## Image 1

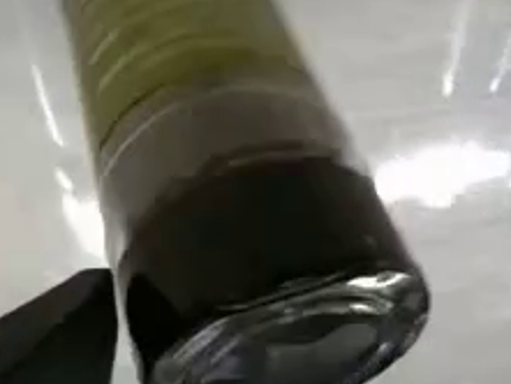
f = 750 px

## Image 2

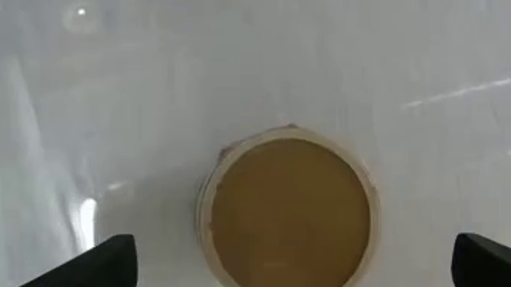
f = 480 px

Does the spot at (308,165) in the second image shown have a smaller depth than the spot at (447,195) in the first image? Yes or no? Yes
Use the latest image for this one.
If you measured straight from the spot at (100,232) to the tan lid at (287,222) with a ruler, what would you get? 13.1 centimeters
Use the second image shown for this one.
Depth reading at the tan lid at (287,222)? 14.7 centimeters
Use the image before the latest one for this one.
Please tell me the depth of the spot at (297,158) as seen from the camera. 10.9 centimeters
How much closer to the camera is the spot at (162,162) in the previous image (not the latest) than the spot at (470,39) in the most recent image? 17.3 centimeters
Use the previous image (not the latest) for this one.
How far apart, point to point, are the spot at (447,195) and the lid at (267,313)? 19.9 centimeters
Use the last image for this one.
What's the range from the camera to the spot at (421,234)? 26.9 centimeters
